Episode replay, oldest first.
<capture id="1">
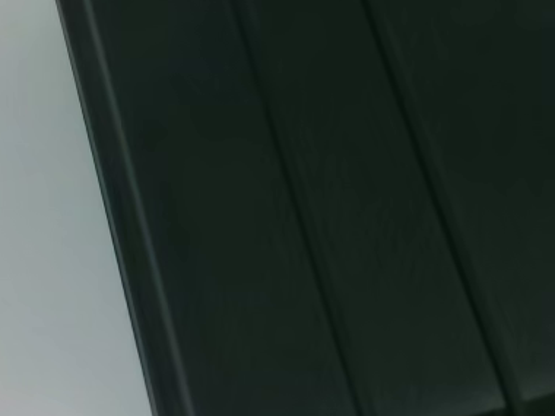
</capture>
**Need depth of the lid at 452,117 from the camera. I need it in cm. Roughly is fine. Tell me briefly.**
Approximately 19 cm.

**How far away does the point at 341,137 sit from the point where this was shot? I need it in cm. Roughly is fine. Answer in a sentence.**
It's 19 cm away.

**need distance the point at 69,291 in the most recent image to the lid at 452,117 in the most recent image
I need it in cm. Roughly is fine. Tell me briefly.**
Approximately 15 cm.

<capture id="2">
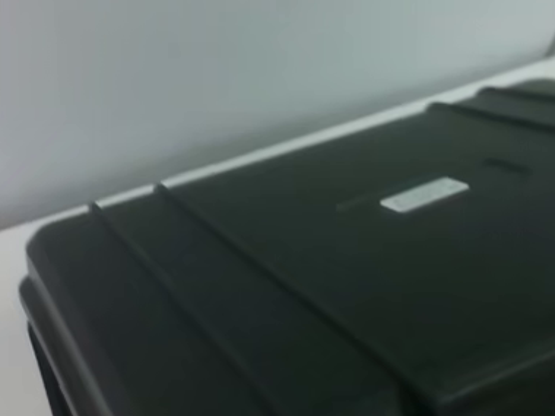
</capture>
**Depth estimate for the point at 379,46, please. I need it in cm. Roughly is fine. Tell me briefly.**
About 53 cm.

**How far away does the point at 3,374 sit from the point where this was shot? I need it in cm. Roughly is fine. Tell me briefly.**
Approximately 44 cm.

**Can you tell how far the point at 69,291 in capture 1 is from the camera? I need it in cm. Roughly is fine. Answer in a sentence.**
The point at 69,291 in capture 1 sits about 29 cm away.

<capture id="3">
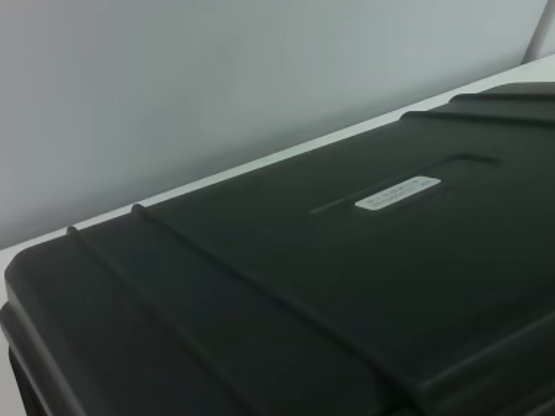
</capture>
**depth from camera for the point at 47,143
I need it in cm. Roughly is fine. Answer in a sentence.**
It's roughly 46 cm from the lens.

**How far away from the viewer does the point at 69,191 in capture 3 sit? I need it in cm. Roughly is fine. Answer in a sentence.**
It's 50 cm away.

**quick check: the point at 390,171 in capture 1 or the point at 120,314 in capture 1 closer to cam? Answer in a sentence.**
The point at 390,171 in capture 1 is closer.

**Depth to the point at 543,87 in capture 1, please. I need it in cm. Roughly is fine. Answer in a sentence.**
I'd say 20 cm.

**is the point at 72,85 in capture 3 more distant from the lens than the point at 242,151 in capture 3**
no

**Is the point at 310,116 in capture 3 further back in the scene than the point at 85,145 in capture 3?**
yes

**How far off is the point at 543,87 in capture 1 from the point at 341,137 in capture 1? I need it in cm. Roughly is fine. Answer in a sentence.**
The distance is about 5 cm.

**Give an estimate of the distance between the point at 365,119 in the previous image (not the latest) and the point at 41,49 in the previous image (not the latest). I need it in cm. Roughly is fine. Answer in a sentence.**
They're about 23 cm apart.

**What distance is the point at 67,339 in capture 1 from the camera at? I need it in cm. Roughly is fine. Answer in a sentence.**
It's 29 cm away.

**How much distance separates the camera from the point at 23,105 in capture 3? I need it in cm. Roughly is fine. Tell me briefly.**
44 cm or so.

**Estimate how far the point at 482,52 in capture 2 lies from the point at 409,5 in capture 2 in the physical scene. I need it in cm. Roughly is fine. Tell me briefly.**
About 9 cm, straight-line.

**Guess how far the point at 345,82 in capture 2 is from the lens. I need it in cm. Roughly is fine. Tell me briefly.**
Depth: 54 cm.

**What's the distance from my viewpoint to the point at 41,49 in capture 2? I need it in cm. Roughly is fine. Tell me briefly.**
Estimated at 42 cm.

